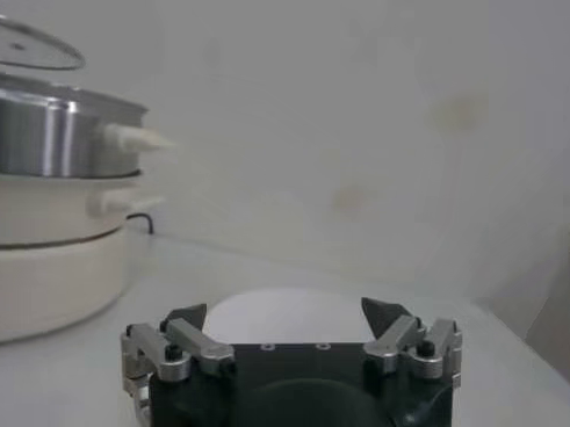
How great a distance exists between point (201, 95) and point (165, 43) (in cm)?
11.2

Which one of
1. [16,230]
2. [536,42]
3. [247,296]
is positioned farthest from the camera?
[536,42]

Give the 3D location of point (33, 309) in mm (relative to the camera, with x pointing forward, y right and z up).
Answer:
(320, -219, -83)

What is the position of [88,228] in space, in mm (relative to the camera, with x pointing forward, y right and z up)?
(348, -183, -14)

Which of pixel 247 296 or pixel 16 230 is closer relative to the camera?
pixel 16 230

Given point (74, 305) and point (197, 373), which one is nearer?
point (197, 373)

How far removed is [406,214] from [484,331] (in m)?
0.223

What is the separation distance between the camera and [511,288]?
695 millimetres

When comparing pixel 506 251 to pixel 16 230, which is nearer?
pixel 16 230

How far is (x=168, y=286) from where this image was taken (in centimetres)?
50.6

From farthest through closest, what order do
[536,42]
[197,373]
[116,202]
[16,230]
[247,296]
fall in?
[536,42] → [247,296] → [116,202] → [16,230] → [197,373]

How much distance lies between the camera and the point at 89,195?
0.335m

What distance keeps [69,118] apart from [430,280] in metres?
0.624

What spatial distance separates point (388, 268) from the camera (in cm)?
70.5

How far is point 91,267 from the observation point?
14.23 inches

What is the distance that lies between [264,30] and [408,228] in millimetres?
426

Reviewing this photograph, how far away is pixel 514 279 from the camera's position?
27.23 inches

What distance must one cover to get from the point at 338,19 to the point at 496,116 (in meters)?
0.311

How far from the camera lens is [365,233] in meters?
0.698

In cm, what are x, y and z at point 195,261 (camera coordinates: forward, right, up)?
(62.0, -14.7, -7.9)

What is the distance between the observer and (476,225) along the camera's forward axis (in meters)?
0.683

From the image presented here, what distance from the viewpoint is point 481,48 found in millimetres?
642

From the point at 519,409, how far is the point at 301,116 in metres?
0.510
